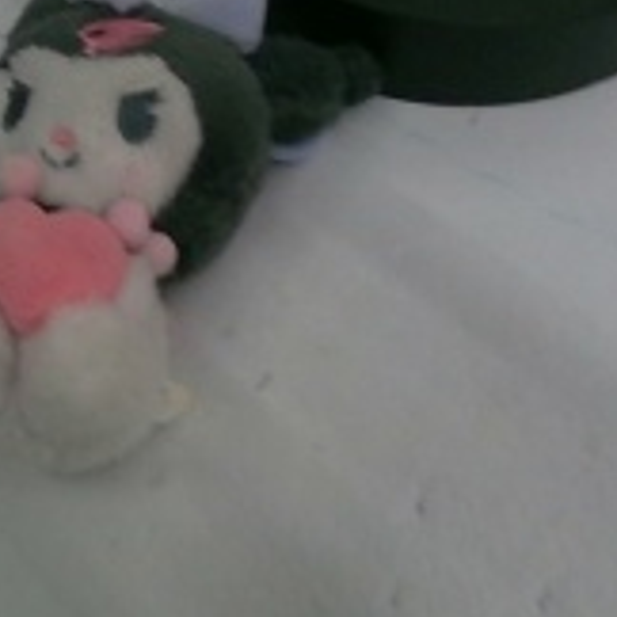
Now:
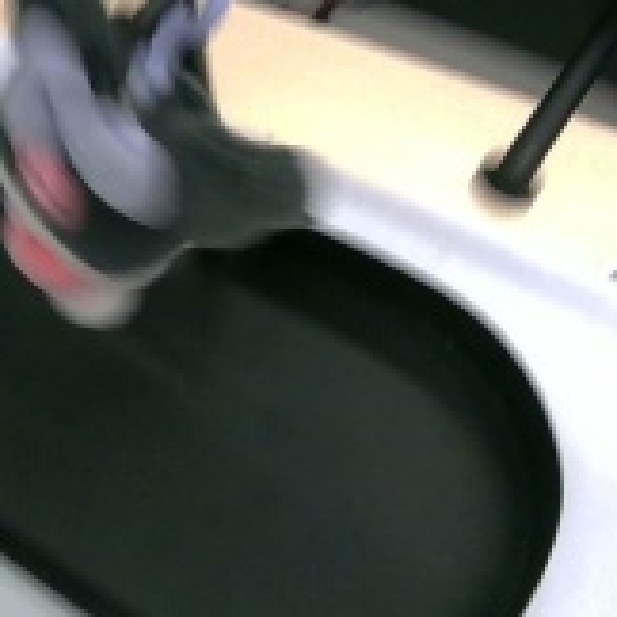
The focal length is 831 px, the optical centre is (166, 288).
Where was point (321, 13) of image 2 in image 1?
out of view
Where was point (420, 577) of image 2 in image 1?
out of view
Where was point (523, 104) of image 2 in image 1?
out of view
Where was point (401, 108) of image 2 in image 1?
out of view
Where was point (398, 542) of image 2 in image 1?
out of view
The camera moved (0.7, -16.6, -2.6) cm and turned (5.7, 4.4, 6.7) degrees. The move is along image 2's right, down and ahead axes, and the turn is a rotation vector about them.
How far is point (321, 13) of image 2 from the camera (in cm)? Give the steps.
Match in image 1: out of view, so can't triangulate
Estimated depth ≈ 129.0 cm
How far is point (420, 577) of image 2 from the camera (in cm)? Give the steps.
Match in image 1: out of view, so can't triangulate
Estimated depth ≈ 26.5 cm
